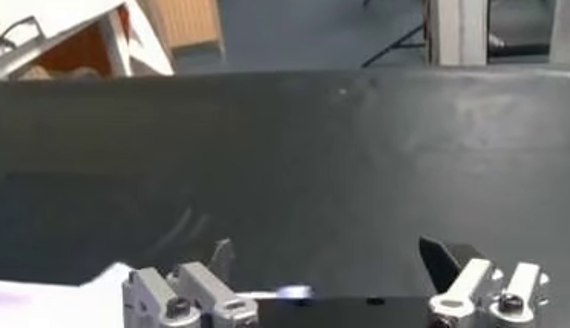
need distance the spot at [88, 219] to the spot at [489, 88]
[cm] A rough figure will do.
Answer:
About 38 cm, straight-line.
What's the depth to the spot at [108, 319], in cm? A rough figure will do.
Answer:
Depth: 31 cm.
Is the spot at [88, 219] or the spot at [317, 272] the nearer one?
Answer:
It's the spot at [317, 272].
